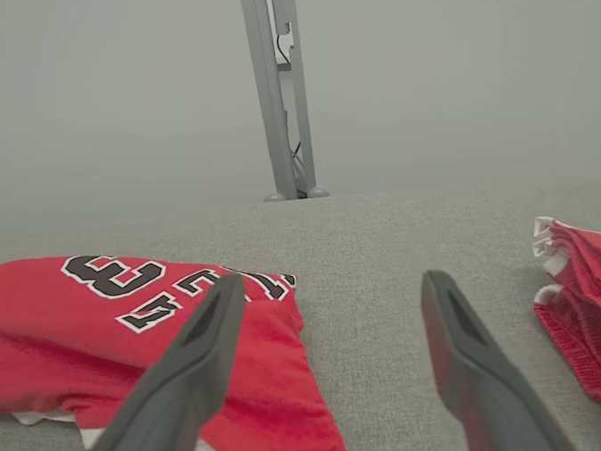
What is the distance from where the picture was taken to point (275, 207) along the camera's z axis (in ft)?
1.483

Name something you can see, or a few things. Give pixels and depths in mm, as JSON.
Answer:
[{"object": "grey metal post", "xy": [264, 42], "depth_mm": 662}, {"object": "garment", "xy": [25, 337], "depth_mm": 237}]

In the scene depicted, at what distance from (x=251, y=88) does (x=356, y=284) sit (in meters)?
0.467

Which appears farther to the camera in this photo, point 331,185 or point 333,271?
point 331,185

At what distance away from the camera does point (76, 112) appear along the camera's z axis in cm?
71.5

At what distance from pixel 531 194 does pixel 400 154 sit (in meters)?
0.327

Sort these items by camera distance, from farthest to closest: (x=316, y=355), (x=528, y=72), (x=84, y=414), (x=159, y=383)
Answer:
(x=528, y=72), (x=316, y=355), (x=84, y=414), (x=159, y=383)

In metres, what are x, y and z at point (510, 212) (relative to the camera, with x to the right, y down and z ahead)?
(0.189, -0.011, 0.390)

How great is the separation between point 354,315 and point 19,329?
0.623 feet

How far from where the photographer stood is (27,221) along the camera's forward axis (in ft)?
2.664

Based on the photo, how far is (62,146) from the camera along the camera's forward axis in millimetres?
743

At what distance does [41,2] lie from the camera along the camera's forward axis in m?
0.642

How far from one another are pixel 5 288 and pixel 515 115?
692mm

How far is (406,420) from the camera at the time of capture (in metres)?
0.217

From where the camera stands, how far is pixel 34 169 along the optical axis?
0.764m

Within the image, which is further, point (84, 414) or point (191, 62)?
point (191, 62)

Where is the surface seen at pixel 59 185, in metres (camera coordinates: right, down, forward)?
(-0.410, -0.067, 0.776)

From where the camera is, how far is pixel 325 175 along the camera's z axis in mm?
762
